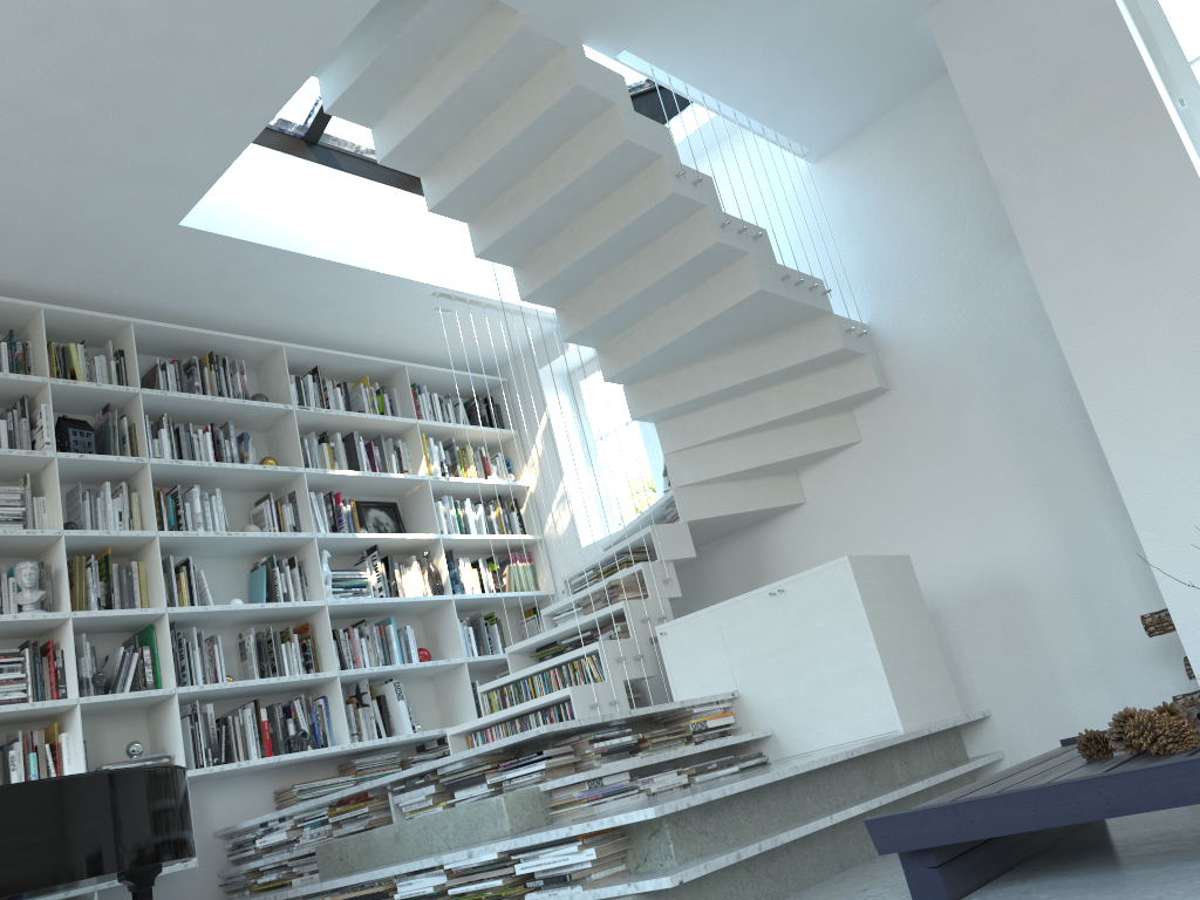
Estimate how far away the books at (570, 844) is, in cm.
280.9
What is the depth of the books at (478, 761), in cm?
379.8
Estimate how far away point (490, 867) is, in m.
3.00
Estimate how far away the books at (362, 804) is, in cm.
424.6
